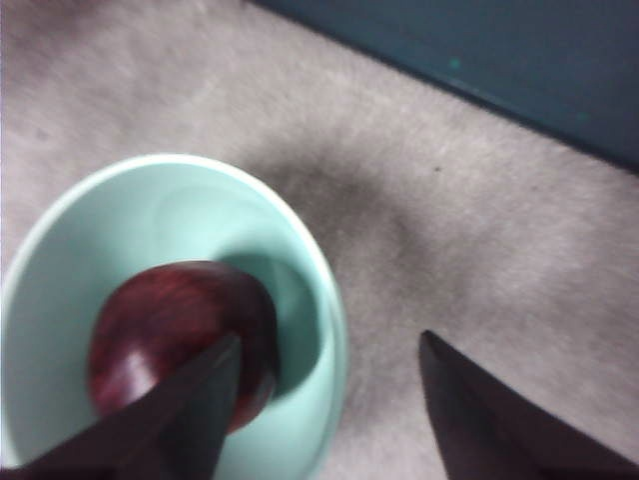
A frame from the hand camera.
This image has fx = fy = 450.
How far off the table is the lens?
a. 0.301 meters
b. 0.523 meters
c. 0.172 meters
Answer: c
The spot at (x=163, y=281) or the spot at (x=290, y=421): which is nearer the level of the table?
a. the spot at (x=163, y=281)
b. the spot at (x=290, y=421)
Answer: b
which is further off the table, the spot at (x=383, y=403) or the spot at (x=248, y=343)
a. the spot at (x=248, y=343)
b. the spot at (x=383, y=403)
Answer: a
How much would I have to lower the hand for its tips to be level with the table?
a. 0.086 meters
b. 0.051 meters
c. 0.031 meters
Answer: b
